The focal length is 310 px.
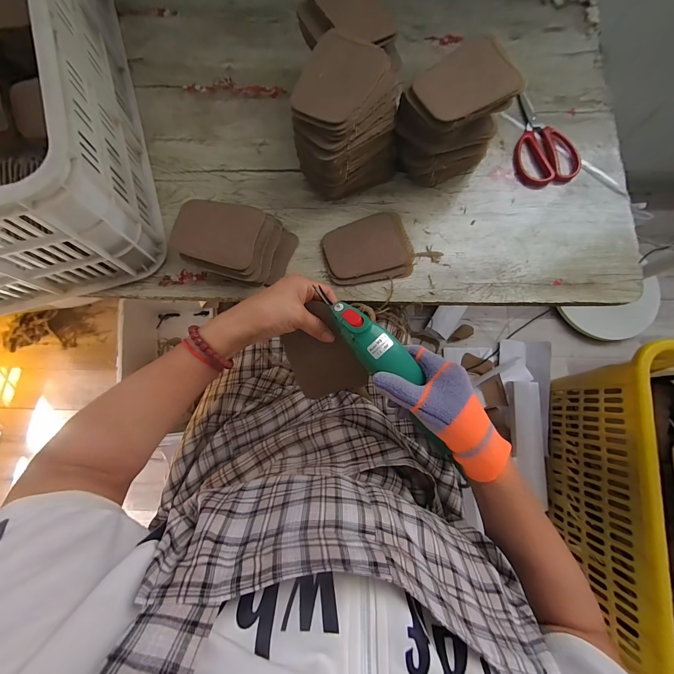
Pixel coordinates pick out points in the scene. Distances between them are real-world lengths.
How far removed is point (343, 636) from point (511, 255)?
0.51 metres

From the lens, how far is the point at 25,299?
1.433ft

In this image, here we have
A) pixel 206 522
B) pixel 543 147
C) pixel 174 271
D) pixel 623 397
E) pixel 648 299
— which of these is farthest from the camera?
pixel 648 299

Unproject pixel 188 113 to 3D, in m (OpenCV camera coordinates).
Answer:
(-0.255, -0.384, 0.528)

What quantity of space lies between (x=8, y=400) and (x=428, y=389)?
54.30 inches

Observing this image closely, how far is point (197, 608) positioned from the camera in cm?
16.0

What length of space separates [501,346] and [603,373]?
0.975 ft

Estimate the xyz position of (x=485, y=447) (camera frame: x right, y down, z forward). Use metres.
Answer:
(0.139, 0.103, 0.287)

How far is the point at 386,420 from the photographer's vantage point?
415 millimetres

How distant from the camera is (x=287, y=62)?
1.795ft

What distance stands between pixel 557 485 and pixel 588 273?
644mm

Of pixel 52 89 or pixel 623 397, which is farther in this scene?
pixel 623 397

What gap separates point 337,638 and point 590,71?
0.88 metres

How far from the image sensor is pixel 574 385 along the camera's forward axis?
32.80 inches

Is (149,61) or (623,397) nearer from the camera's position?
(149,61)

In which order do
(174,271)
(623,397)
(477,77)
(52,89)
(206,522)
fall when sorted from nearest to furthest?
(206,522), (52,89), (477,77), (174,271), (623,397)

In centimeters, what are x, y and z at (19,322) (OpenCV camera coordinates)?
(-106.8, -5.0, 103.4)

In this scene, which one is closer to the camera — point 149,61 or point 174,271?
point 174,271

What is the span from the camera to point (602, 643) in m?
0.28

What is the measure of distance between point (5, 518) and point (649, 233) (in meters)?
1.84

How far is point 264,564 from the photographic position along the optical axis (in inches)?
7.03

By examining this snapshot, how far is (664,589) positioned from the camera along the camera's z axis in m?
0.53

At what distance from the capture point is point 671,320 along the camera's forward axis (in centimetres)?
107.0
